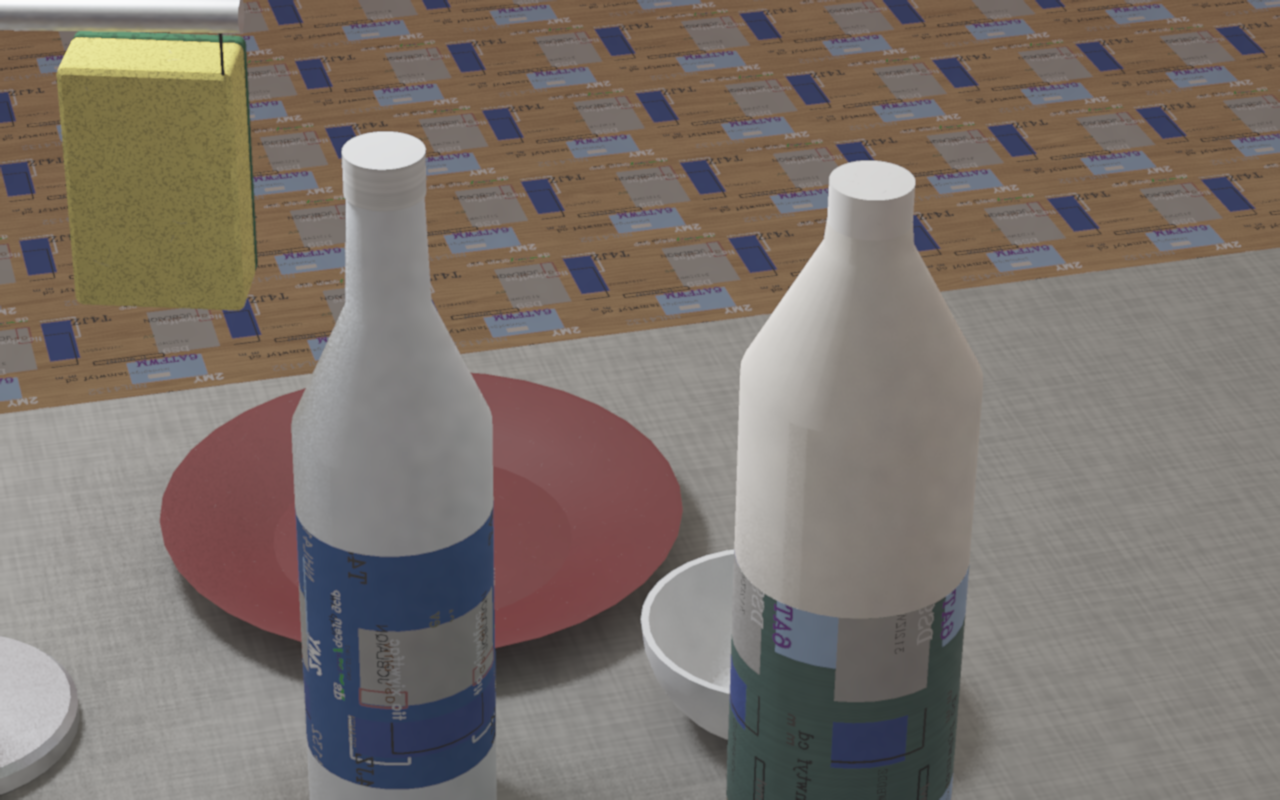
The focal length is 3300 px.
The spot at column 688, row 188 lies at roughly 11.9 feet from the camera.
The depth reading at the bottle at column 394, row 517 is 4.0 feet.
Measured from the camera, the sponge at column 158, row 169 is 4.1 feet away.
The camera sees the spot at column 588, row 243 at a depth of 11.6 feet.
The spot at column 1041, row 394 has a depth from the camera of 5.4 feet.
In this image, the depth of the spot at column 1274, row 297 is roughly 5.7 feet.
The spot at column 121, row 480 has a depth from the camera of 5.1 feet.
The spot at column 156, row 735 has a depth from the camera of 4.6 feet.
